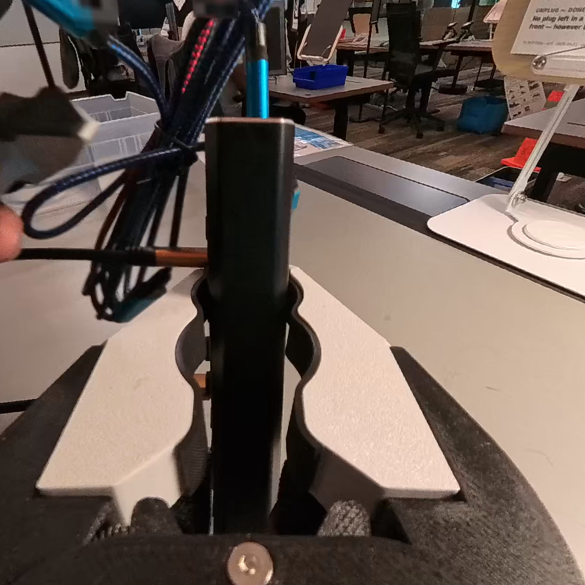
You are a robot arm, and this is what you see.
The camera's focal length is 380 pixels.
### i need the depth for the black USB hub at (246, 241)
108 millimetres

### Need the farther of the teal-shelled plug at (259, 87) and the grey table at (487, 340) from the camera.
the grey table

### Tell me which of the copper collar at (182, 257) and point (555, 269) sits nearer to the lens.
the copper collar at (182, 257)

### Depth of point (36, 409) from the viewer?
71 millimetres

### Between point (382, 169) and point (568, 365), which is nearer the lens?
point (568, 365)

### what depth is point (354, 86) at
2552 millimetres

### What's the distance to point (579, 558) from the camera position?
200 millimetres

